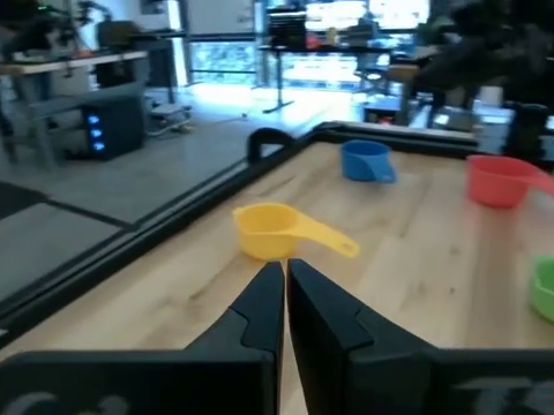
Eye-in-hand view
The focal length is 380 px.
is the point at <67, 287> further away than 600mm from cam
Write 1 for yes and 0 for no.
0
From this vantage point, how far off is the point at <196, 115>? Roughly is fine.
It's roughly 4648mm from the lens.
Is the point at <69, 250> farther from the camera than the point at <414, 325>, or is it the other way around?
Farther: the point at <69, 250>
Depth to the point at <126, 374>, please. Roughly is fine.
Looks like 34mm.
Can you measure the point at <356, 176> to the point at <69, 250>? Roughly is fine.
My estimate is 1953mm.
